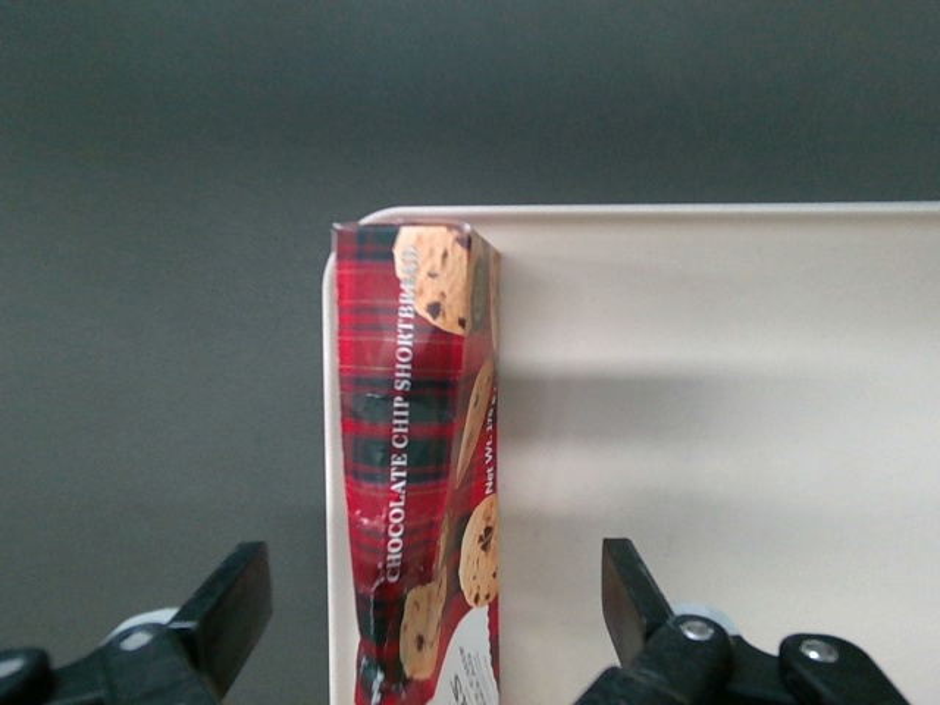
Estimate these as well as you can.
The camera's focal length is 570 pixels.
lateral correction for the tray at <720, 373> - Right.
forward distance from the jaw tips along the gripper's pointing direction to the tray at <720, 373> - 85 mm.
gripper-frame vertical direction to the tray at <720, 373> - Up.
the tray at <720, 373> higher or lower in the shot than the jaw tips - Higher.
